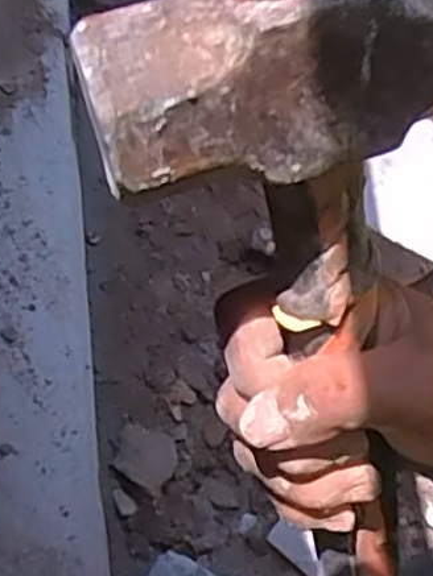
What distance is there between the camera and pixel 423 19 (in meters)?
0.19

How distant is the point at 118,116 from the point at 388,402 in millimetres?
121

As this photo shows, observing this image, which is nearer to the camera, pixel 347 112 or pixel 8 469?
pixel 347 112

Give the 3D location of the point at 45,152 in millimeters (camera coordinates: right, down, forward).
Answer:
(-143, -113, 671)

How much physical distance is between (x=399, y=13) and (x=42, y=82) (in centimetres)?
55.9

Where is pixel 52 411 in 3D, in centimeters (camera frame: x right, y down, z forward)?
(-11.9, 9.0, 58.1)

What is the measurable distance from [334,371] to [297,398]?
0.01m

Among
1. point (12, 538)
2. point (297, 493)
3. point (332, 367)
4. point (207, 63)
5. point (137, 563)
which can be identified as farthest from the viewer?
point (137, 563)

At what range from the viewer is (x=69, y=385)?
0.59 metres

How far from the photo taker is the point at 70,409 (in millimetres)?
583

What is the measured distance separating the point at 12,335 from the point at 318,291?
40.7 cm

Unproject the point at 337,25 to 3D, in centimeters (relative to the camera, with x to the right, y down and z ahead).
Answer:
(2.7, -5.8, 18.2)

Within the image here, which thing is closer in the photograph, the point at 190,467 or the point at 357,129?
the point at 357,129

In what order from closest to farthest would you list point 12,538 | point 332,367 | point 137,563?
point 332,367 < point 12,538 < point 137,563

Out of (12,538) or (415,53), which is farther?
(12,538)

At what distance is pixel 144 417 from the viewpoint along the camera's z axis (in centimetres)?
99.5

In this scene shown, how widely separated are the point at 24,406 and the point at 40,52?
320mm

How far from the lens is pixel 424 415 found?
24.6cm

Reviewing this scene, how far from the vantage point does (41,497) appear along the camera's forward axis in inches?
21.95

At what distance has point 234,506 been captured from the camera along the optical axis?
1000mm

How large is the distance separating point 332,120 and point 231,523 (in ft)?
2.82

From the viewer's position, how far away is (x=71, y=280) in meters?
0.62

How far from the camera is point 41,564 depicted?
540 millimetres
